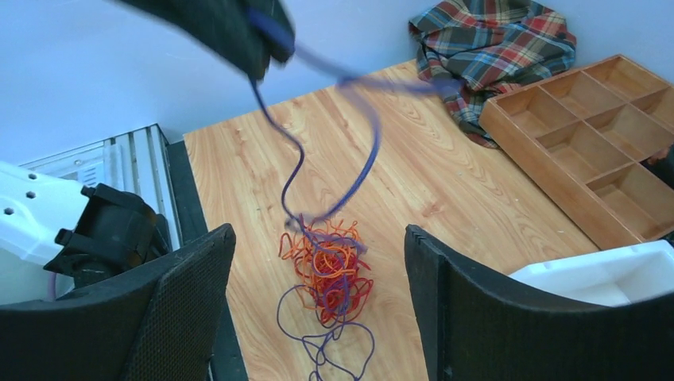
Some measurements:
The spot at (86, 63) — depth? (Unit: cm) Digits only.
49.3
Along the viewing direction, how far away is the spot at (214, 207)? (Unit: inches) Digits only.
19.1
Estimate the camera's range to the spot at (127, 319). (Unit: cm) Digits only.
7.0
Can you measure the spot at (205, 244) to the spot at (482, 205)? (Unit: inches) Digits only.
16.6
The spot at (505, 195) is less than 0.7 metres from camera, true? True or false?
true
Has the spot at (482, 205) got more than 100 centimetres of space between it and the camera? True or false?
false
